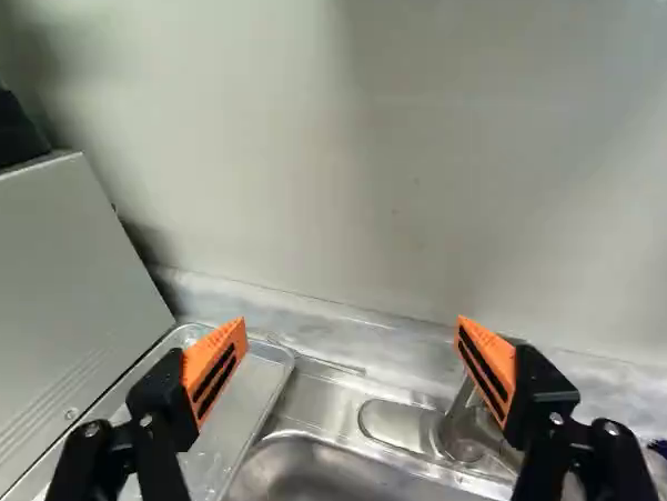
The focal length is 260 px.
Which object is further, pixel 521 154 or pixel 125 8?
pixel 125 8

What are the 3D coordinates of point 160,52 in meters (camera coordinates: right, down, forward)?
(-0.186, -0.213, 0.299)

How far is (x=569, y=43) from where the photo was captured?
0.186 m

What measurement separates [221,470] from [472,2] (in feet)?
1.720

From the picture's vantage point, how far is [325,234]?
35.2 cm

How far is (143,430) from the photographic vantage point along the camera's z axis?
9.8 centimetres

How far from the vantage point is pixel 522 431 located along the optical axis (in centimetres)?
10.2

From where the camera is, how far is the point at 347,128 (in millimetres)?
273

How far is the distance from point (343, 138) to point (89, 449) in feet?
0.929

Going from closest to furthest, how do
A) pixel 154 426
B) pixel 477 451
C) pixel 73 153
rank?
pixel 154 426 → pixel 477 451 → pixel 73 153

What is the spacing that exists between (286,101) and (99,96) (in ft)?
0.881

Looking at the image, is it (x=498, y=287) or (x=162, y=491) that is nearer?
(x=162, y=491)

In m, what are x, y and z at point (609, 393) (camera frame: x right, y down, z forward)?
(0.351, 0.182, 0.297)

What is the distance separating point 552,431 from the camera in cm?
8.9

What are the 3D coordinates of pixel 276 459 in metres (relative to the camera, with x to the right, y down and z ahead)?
(-0.078, 0.289, 0.353)

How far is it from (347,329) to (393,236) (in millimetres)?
169

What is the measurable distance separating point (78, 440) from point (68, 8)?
1.490 ft

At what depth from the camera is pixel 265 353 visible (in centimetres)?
43.9

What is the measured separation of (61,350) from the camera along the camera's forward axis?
0.321 metres

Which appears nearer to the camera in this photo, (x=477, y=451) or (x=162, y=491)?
(x=162, y=491)

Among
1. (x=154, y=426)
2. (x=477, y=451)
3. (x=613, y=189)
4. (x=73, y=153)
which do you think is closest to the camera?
(x=154, y=426)

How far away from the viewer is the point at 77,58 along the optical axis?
0.337m

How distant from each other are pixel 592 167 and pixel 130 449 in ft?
1.176
